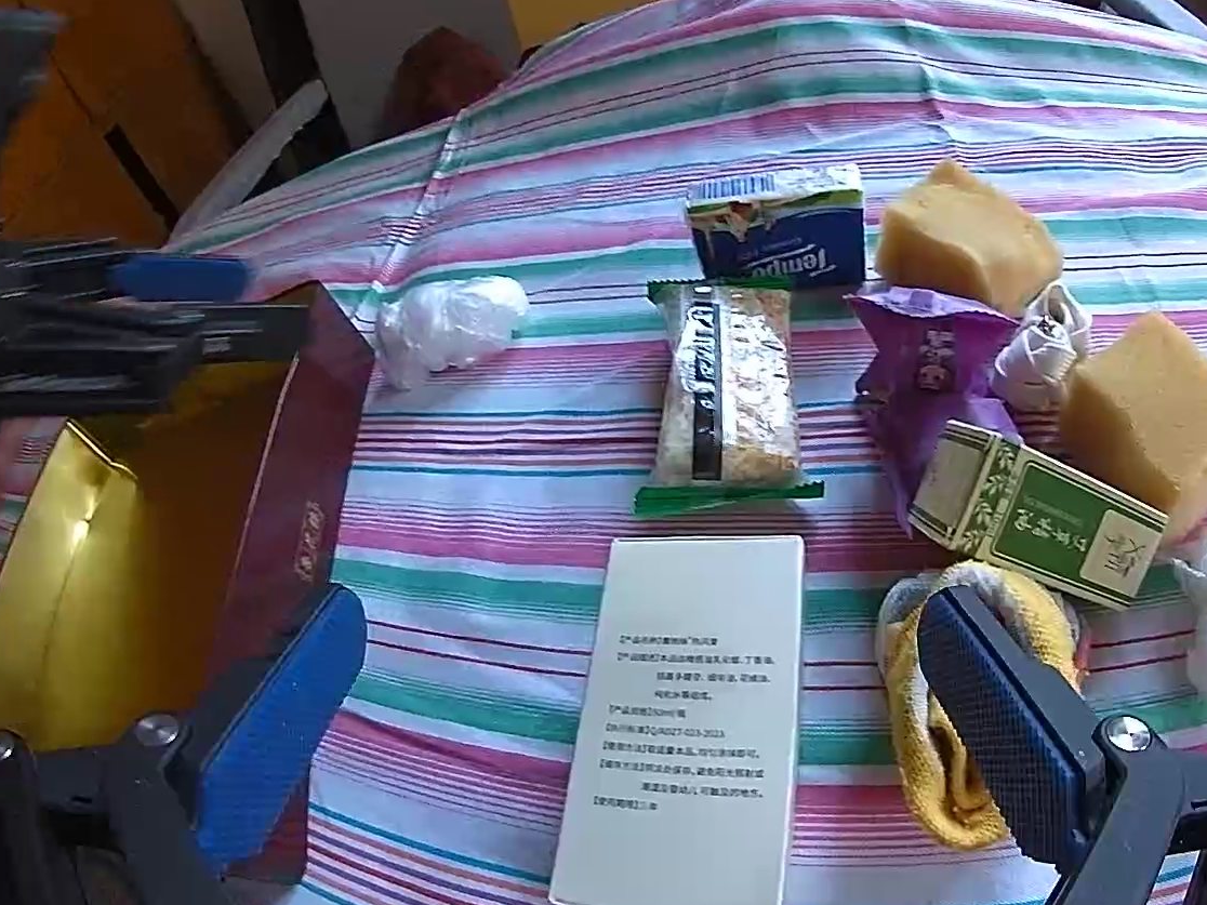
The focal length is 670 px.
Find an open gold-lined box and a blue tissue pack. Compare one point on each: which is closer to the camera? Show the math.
Open gold-lined box: at (138, 534), depth: about 32.2 cm
Blue tissue pack: at (777, 226), depth: about 26.8 cm
Comparison: 26.8 < 32.2
Closer: blue tissue pack
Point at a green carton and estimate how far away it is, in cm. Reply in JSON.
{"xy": [1042, 513], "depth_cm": 14.6}
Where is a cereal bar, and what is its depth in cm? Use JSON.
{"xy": [728, 394], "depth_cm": 23.4}
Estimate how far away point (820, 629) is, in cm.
19.6
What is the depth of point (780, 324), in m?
0.26
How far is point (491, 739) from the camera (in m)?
0.20
